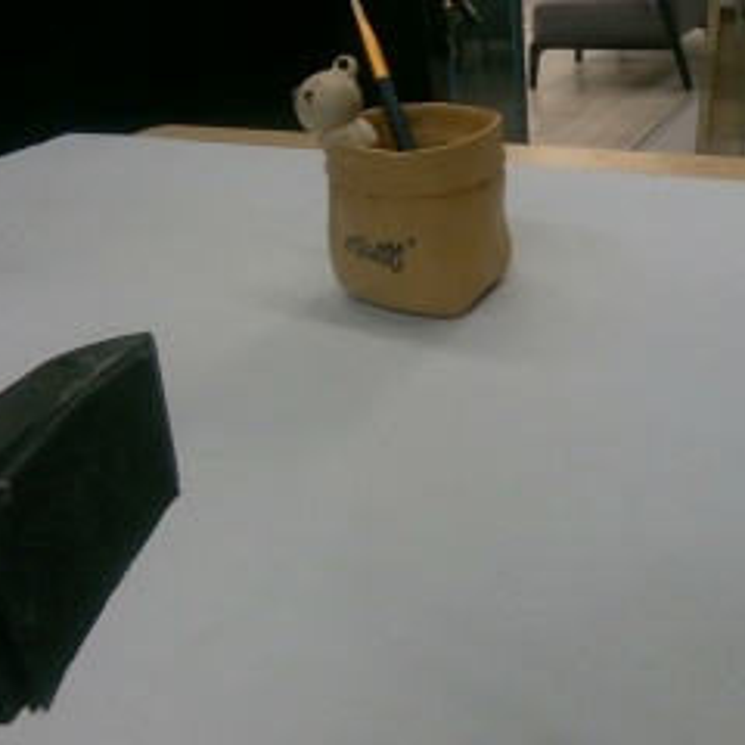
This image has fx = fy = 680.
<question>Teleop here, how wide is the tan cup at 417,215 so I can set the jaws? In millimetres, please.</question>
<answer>75 mm.</answer>
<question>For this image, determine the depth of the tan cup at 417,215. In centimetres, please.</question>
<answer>27.7 cm.</answer>
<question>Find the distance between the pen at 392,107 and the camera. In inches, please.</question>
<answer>12.1 in.</answer>
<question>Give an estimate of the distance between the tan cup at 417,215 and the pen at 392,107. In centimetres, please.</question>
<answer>6.5 cm.</answer>
